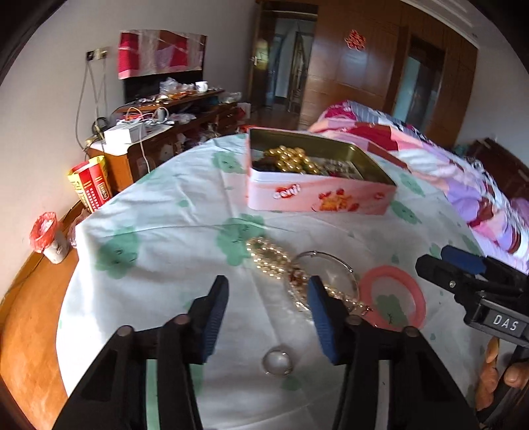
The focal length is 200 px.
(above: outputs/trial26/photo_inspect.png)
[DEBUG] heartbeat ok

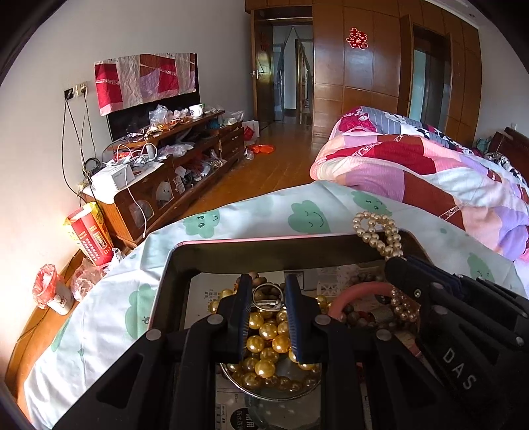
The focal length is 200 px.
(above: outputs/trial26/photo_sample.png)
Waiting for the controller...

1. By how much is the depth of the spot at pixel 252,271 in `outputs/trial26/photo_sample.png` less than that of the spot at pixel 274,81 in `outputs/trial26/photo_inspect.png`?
123.7 inches
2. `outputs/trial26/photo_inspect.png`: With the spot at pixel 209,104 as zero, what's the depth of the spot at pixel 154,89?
-16.9 inches
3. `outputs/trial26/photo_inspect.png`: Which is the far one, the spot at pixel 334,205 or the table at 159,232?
the spot at pixel 334,205
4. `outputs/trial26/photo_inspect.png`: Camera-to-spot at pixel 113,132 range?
29.4 inches
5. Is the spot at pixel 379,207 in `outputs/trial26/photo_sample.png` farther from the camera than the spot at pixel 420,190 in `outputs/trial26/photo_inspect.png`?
no
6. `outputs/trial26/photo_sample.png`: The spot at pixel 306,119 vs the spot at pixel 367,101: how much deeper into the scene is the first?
49.8 inches
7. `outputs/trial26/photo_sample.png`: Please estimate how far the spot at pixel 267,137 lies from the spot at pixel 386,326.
112.1 inches
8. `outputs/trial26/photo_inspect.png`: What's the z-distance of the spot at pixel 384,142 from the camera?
28.2 inches
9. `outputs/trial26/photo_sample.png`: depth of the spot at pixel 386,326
4.6 inches
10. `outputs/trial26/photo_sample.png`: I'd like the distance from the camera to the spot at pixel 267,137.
103.6 inches
